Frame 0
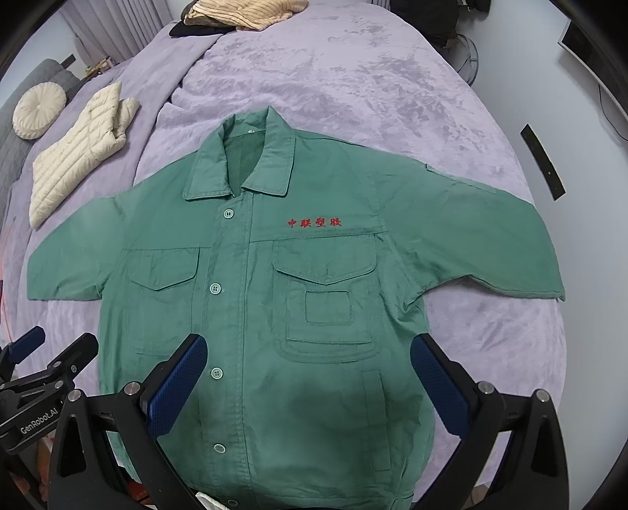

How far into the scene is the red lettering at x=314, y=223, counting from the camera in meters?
0.327 m
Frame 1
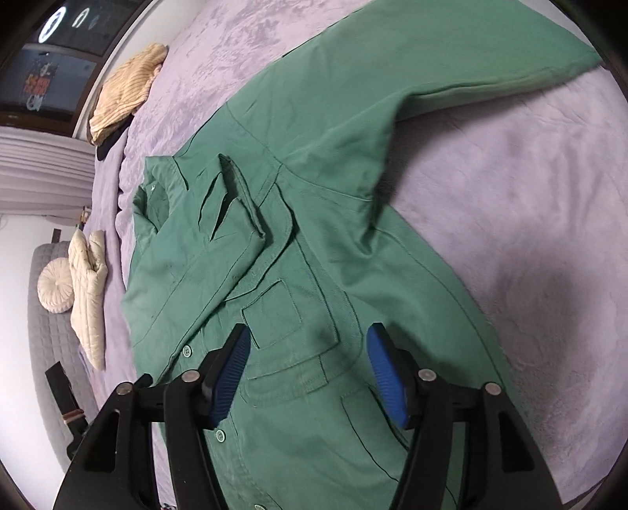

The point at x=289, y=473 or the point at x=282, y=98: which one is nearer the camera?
the point at x=289, y=473
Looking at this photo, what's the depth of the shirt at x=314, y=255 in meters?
0.168 m
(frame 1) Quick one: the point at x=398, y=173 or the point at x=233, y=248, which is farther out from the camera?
the point at x=233, y=248
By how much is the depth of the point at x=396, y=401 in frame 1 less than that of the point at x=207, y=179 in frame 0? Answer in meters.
0.281 m
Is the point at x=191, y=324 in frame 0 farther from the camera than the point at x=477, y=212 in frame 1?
yes
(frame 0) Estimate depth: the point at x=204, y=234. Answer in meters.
0.336 m
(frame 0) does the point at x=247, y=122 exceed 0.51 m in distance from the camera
no
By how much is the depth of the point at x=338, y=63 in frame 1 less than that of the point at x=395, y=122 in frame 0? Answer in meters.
0.222 m
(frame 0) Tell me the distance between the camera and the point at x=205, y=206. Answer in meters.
0.349 m
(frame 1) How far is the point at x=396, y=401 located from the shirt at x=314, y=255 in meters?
0.115 m
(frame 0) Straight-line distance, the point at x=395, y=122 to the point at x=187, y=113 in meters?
0.428 m
